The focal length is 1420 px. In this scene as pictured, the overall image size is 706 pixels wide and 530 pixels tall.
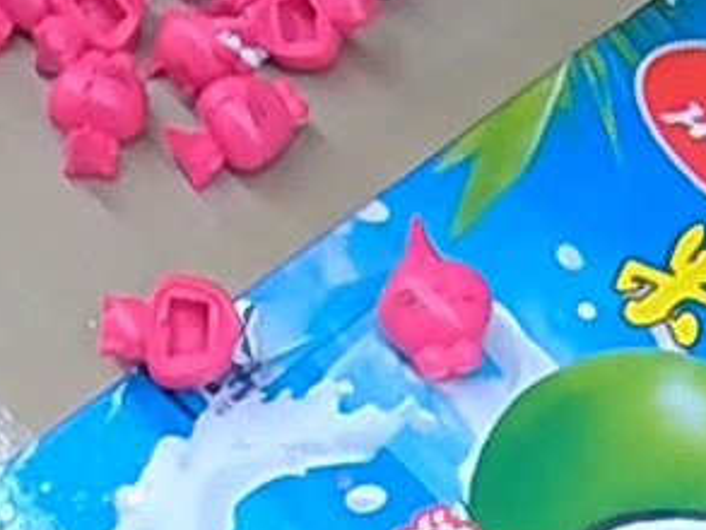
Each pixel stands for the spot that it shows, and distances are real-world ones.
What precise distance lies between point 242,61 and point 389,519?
127mm

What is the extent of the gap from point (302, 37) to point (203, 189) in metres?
0.056

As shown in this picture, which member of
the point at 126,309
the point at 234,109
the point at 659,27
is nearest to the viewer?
the point at 126,309

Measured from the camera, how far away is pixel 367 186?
1.220ft

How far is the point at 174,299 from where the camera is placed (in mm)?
330

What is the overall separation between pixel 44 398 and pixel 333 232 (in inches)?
3.30

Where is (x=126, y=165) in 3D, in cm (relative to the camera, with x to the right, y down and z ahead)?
(-6.0, -2.6, 37.2)

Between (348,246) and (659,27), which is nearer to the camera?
(348,246)

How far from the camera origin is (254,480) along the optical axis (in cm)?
32.2

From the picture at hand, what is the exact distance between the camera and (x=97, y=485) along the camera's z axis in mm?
322

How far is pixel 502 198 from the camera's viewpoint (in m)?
0.368

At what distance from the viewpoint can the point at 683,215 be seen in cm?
36.3

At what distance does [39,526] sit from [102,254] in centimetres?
7.6

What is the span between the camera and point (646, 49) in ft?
1.307

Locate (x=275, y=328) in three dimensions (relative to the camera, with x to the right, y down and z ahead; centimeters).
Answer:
(-1.9, 1.5, 34.2)

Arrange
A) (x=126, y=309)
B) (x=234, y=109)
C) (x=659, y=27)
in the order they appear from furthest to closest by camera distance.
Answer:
(x=659, y=27), (x=234, y=109), (x=126, y=309)

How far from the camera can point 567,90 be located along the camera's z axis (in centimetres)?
39.0

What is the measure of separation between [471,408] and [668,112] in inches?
4.20

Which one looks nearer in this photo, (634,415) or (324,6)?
(634,415)

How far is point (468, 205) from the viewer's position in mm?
367

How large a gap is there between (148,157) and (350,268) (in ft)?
0.210

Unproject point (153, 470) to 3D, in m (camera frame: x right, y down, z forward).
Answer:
(-0.046, 0.047, 0.323)
